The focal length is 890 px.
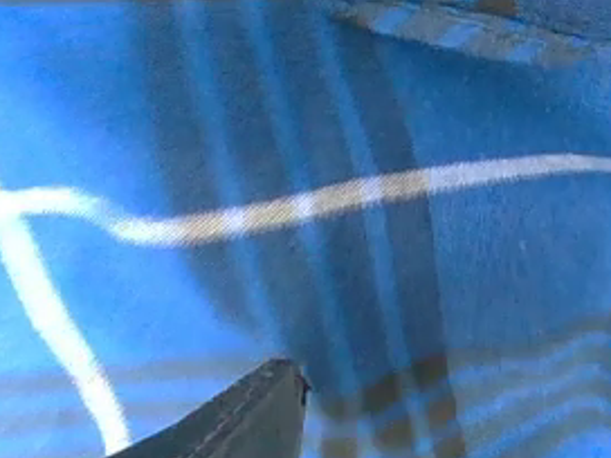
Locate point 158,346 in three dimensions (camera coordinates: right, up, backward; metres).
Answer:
(-0.029, -0.024, -0.187)

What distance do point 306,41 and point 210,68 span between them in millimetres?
18

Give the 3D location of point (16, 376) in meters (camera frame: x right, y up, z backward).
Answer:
(-0.060, -0.031, -0.198)

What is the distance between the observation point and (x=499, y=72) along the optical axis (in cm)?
15.0

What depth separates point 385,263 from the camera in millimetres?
169

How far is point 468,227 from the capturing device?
163 mm

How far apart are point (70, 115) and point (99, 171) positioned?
0.036 feet

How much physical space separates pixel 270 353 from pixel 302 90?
0.054 m

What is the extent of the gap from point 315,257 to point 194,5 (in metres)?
0.049

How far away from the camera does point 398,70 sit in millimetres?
154

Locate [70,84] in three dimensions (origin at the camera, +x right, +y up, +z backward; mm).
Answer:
(-40, 25, -164)

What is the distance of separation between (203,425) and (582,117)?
0.084m

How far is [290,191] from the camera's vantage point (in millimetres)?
165

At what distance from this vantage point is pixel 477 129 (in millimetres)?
155

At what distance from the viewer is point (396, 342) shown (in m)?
0.176

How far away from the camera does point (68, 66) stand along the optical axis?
6.42 inches

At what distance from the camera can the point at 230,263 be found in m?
0.172

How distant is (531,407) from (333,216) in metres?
0.058
